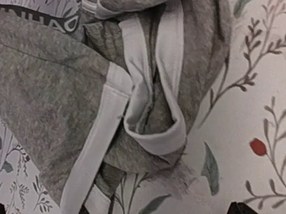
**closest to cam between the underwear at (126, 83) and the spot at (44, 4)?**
underwear at (126, 83)

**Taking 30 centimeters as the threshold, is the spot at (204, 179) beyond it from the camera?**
No

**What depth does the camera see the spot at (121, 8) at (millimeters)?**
174

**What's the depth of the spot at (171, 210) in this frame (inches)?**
6.4

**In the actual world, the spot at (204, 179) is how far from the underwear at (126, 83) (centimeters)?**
7.8

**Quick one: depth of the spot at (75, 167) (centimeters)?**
17.5

